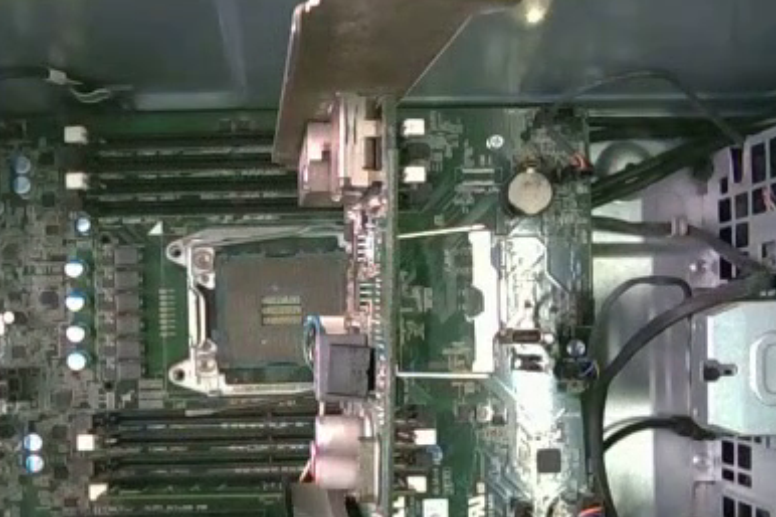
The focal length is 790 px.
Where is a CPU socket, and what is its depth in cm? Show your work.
Pixel: (258, 278)
Edge pixels: (256, 225), (259, 394)
Size in pixels = sqrt((259 - 256)^2 + (394 - 225)^2) = 169 px
Actual size ≈ 7.6 cm
Distance from the camera = focal length * actual size / size in pixels = 790 * 7.6 / 169 = 35.5 cm
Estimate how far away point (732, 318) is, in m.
0.280
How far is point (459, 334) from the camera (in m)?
0.360
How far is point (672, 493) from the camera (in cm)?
37.6
